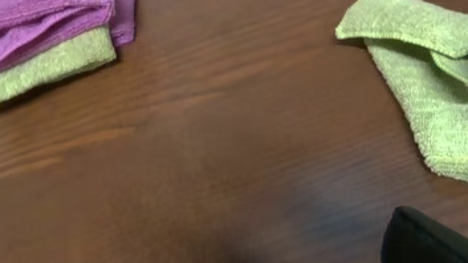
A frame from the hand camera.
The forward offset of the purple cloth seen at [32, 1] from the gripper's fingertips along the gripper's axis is 274 millimetres.
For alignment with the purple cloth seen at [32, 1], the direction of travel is left.
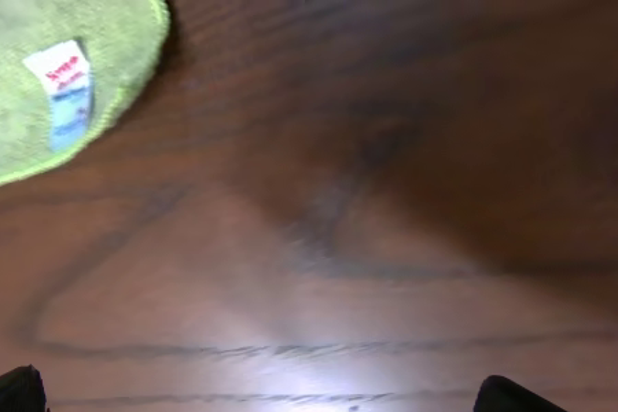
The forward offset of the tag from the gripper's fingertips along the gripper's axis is 108 millimetres.
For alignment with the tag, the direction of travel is left.
